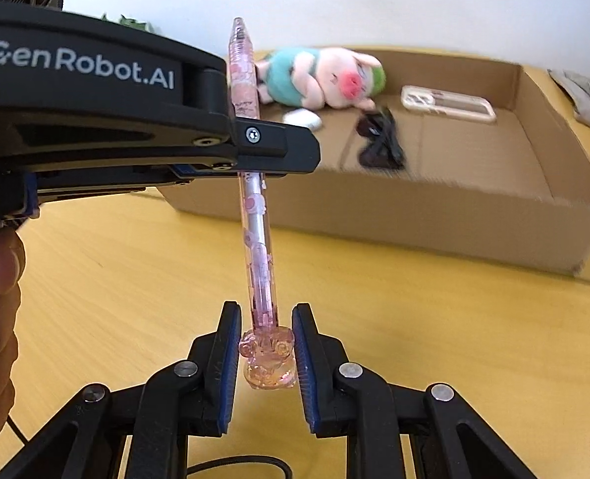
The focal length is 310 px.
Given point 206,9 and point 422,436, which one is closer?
point 422,436

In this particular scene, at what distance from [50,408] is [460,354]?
34.4 centimetres

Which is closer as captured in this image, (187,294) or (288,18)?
(187,294)

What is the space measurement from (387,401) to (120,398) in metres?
0.07

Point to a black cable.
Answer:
(254, 459)

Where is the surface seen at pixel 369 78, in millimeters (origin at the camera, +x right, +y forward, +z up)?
(114, 392, 233)

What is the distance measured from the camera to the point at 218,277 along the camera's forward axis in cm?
26.3

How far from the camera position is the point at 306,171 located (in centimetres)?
11.3

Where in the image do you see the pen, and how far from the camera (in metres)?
(260, 247), 0.116 metres

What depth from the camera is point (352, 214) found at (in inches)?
9.14

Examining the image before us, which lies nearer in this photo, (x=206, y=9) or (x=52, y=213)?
(x=52, y=213)

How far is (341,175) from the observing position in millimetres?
202

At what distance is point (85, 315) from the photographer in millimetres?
252

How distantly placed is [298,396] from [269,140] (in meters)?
0.16

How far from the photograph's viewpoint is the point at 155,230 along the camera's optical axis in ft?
1.06

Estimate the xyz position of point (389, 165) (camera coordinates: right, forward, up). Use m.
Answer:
(0.101, 0.305, 0.078)

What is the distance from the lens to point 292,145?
105 millimetres

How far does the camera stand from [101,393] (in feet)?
0.20

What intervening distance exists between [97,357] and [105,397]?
0.21 meters
